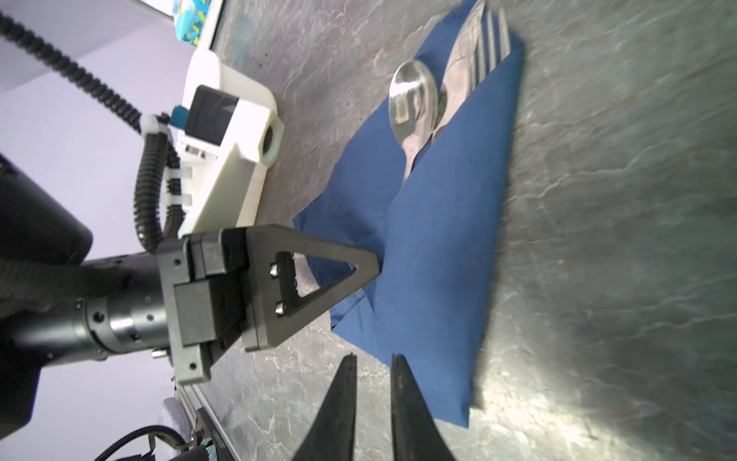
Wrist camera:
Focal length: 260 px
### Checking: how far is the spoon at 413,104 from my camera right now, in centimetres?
15cm

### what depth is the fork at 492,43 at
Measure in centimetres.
13cm

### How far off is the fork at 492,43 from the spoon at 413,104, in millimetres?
47mm

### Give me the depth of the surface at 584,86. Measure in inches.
4in

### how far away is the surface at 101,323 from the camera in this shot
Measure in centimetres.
14cm

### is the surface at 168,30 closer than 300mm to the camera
no

